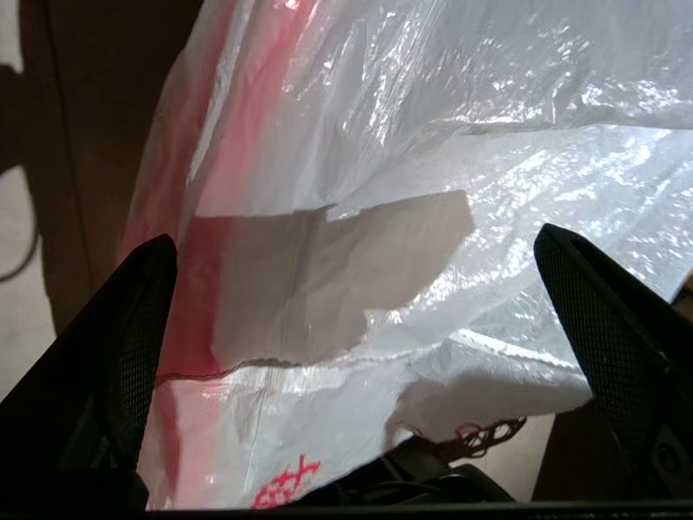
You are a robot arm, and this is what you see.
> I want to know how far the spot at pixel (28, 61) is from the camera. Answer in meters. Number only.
0.364
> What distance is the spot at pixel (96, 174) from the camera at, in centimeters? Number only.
41.8
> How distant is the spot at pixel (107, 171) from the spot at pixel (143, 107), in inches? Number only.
2.6
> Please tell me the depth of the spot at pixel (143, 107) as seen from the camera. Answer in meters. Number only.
0.417
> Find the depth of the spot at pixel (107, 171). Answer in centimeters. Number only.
42.1
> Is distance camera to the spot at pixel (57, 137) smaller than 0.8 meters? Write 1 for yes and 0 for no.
1
